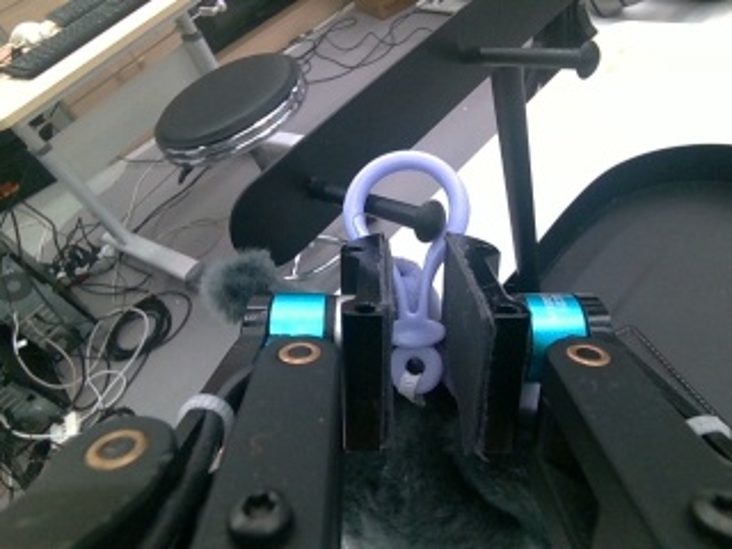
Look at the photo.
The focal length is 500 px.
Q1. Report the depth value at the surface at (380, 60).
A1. 2.06 m

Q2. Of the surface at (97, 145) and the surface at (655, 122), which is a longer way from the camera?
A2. The surface at (97, 145)

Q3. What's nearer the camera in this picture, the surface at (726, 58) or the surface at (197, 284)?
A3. The surface at (726, 58)

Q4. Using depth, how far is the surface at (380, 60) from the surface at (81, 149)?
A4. 1.29 m

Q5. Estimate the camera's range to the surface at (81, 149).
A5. 2.03 m

